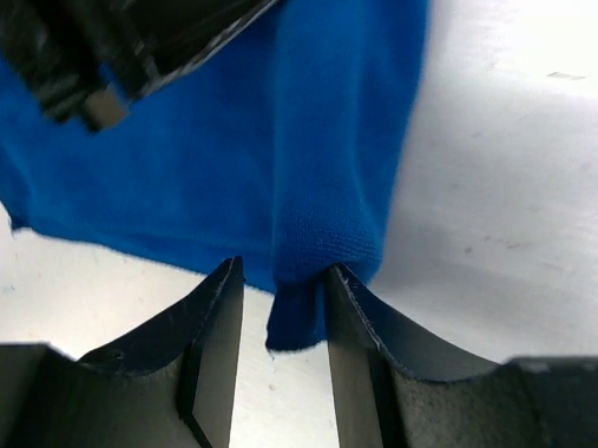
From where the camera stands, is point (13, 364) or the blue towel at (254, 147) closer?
Point (13, 364).
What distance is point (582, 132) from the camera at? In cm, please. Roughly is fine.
15 centimeters.
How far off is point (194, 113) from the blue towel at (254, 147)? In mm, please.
32 millimeters.
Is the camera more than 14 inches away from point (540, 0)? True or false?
False.
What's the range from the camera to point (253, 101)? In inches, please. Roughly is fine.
7 inches.
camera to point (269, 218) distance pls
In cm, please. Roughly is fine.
19 centimeters.
